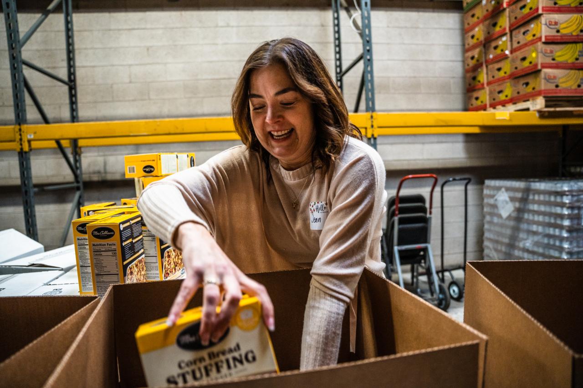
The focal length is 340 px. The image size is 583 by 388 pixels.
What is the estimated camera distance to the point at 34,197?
3711 mm

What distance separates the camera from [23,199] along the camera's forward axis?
289cm

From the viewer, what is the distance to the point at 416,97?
4031 millimetres

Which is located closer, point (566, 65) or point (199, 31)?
point (566, 65)

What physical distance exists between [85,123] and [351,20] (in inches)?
101

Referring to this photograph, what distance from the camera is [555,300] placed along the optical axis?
773 mm

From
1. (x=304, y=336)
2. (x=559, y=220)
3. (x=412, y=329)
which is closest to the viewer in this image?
(x=412, y=329)

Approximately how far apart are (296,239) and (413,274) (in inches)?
113

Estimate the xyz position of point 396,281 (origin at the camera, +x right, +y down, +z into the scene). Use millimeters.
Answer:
(1183, 981, 3852)

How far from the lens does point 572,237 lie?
2977 mm

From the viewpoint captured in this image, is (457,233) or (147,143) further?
(457,233)

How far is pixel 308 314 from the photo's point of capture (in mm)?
771

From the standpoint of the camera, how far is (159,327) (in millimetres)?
473

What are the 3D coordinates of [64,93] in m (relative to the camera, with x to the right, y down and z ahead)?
(-2.41, -1.07, 3.65)

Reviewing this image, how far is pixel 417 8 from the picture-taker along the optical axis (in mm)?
3965

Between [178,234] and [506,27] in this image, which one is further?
[506,27]

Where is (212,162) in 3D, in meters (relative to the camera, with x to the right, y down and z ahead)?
(-0.23, -0.09, 1.02)

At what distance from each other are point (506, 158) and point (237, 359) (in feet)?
15.0

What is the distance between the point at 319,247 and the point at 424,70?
3.73 meters

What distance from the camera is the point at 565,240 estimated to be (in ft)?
9.71

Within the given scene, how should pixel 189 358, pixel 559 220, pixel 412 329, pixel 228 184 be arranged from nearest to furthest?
pixel 189 358, pixel 412 329, pixel 228 184, pixel 559 220

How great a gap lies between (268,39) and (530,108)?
108 inches

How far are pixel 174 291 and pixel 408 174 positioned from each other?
3644mm
